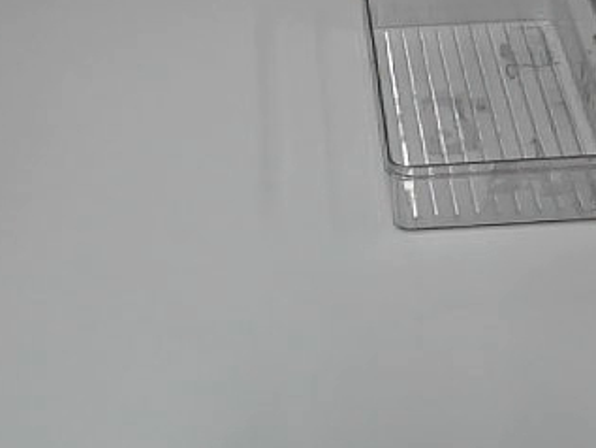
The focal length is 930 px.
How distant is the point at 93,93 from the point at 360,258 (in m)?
0.20

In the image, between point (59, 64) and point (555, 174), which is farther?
point (59, 64)

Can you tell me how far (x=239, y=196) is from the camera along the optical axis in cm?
50.1

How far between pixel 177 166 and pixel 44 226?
0.08 metres

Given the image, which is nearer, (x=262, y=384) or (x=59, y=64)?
(x=262, y=384)

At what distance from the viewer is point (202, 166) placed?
51.8cm

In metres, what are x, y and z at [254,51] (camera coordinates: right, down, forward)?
(-0.027, -0.107, 0.586)

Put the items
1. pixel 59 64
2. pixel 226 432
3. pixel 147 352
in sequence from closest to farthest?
pixel 226 432
pixel 147 352
pixel 59 64

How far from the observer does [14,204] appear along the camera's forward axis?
1.648 ft

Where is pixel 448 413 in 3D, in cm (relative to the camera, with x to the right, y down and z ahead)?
(6.6, 8.4, 40.4)

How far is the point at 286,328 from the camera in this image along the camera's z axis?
0.44 m

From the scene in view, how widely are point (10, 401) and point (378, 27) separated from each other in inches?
12.79

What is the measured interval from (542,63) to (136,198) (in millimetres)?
260

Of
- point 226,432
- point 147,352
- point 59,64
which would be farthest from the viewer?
point 59,64

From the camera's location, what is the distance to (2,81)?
1.878 ft

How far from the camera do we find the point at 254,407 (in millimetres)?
410

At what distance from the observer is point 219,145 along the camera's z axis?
0.53m

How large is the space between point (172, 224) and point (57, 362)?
0.315 ft

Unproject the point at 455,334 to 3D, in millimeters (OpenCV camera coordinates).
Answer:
(75, 52, 434)

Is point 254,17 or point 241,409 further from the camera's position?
point 254,17

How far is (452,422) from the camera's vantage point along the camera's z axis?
40.1cm

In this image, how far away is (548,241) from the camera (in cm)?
47.1

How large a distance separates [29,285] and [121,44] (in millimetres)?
194
